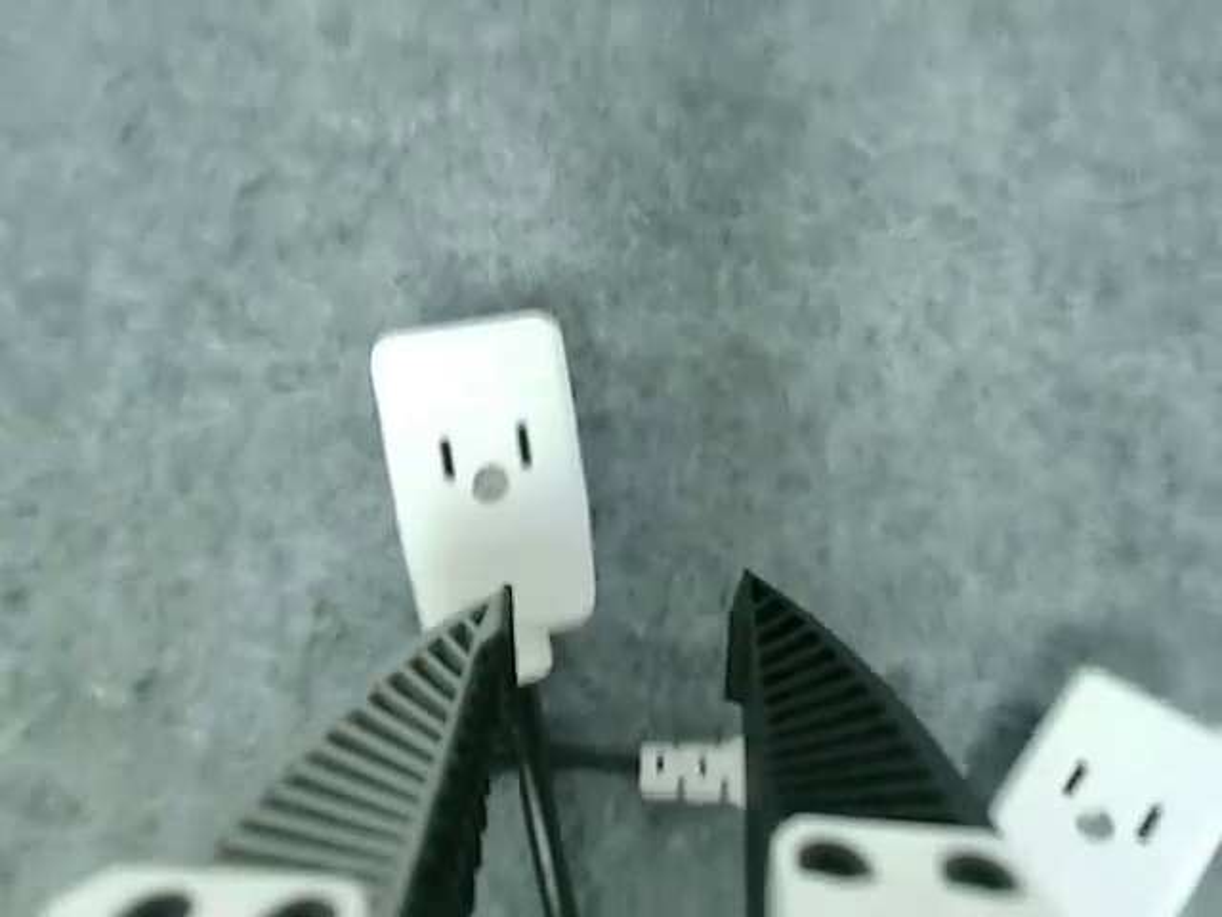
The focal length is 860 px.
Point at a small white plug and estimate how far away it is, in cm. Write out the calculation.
Position in the image: (690, 770)
Endpoints: (692, 742), (692, 803)
Apparent size = 803 - 742 = 61 px
Actual size ≈ 1.0 cm
Depth = focal length * actual size / apparent size = 860 * 1.0 / 61 = 14.1 cm
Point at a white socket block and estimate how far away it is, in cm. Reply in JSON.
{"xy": [484, 469], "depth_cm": 13.1}
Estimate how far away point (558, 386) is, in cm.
13.3
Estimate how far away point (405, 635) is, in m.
0.148
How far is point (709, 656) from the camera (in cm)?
15.8
